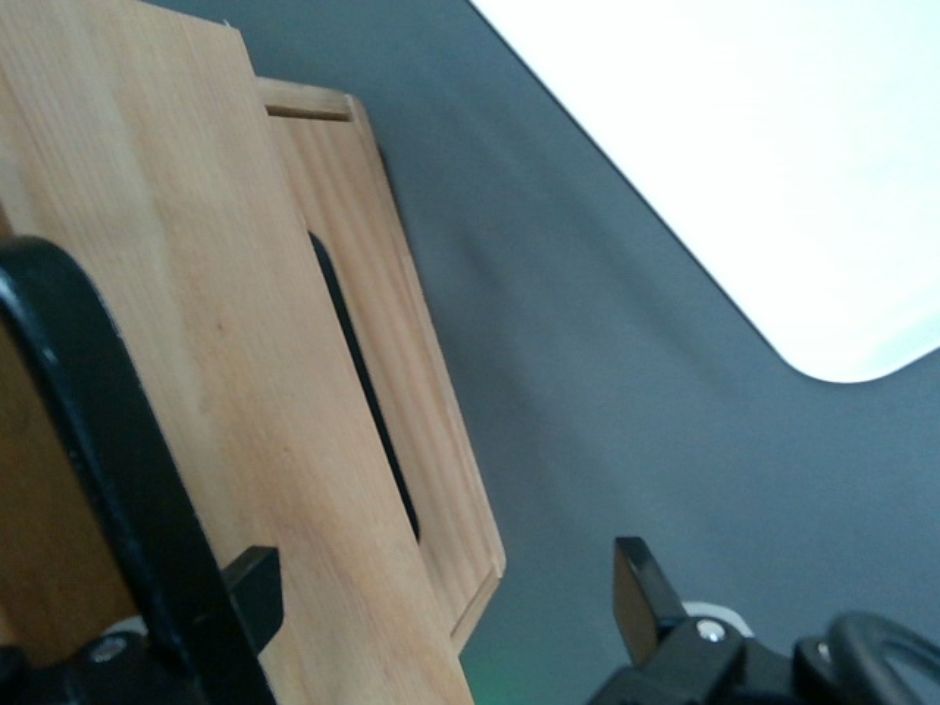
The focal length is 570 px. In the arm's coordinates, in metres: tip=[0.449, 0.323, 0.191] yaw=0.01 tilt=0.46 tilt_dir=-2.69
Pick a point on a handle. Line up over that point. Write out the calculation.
Handle: at (103, 442)
Going straight down, the gripper lands at: (605, 338)
Error right in the image ~ -0.016 m
Error up in the image ~ 0.062 m (measured parallel to the ground, though from here the point appears below the landing spot)
Image right, in the arm's axes = (cos(yaw), sin(yaw)) = (cos(0.01), sin(0.01)) = (1.000, 0.010)
Image up, in the arm's axes = (-sin(yaw), cos(yaw)) = (-0.010, 1.000)
Move = error right * image right + error up * image up = -0.016 * (1.000, 0.010) + 0.062 * (-0.010, 1.000) = (-0.017, 0.062) m
New position = tip + move = (0.449, 0.323) + (-0.017, 0.062) = (0.432, 0.385) m
Distance to move = sqrt((-0.017)**2 + 0.062**2) = 0.064 m
Lined up already (within 0.02 m)? 0.064 >= 0.02, so no
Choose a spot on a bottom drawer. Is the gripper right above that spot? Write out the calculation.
Bottom drawer: at (426, 442)
Going straight down, the gripper lands at: (605, 338)
Error right in the image ~ -0.096 m
Error up in the image ~ -0.061 m
Image right, in the arm's axes = (cos(yaw), sin(yaw)) = (cos(0.01), sin(0.01)) = (1.000, 0.010)
Image up, in the arm's axes = (-sin(yaw), cos(yaw)) = (-0.010, 1.000)
Move = error right * image right + error up * image up = -0.096 * (1.000, 0.010) + (-0.061) * (-0.010, 1.000) = (-0.095, -0.062) m
New position = tip + move = (0.449, 0.323) + (-0.095, -0.062) = (0.354, 0.261) m
Distance to move = sqrt((-0.095)**2 + (-0.062)**2) = 0.113 m
Lined up (within 0.02 m)? 0.113 >= 0.02, so no
